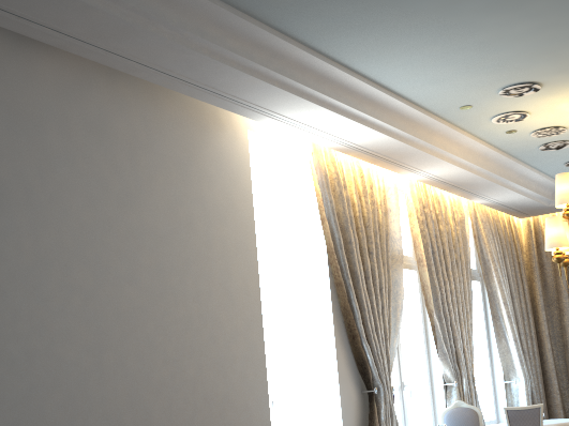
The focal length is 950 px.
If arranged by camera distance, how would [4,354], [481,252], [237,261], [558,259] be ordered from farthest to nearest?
[481,252] → [558,259] → [237,261] → [4,354]

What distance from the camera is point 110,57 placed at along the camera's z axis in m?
7.18

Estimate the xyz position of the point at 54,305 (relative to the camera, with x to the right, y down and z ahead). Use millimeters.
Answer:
(-1623, 656, 6741)

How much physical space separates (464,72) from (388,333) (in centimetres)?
327

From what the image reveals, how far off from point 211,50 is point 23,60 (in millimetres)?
1387

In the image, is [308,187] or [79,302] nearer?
[79,302]

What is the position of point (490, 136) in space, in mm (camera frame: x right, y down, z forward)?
(2460, -914, 11333)

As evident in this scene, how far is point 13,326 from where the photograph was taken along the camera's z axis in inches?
252

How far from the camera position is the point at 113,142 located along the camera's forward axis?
760 centimetres

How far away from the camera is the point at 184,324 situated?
26.1ft

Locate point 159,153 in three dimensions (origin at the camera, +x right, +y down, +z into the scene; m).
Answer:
(-1.05, -0.50, 8.07)

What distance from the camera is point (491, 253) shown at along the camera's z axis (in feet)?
46.4

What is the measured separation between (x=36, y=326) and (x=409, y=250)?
7.04 m

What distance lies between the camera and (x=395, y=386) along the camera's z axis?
38.1 ft

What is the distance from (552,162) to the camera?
12940 mm

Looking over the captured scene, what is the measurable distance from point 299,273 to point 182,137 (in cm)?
263

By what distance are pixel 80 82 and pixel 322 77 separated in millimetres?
2228

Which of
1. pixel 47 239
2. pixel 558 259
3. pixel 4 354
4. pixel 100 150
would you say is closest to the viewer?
pixel 4 354

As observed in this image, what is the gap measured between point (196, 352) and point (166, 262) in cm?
81

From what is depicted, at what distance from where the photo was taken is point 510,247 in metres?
15.0

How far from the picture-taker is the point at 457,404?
11.5 metres

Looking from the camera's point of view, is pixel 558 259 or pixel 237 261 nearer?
pixel 237 261

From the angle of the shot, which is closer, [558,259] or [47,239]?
[47,239]
